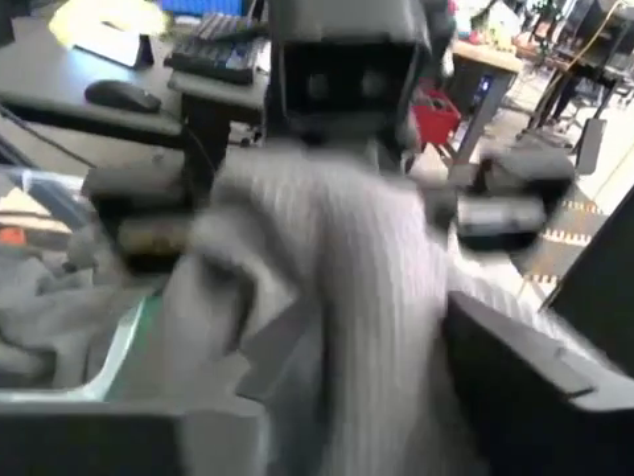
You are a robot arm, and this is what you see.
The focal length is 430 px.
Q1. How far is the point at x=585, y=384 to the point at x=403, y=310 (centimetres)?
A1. 3.8 cm

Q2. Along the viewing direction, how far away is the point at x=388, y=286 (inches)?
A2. 3.6 in

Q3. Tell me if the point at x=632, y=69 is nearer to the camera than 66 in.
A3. No

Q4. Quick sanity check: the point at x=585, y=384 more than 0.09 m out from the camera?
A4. No

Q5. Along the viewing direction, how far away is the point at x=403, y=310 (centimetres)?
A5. 9.1 cm

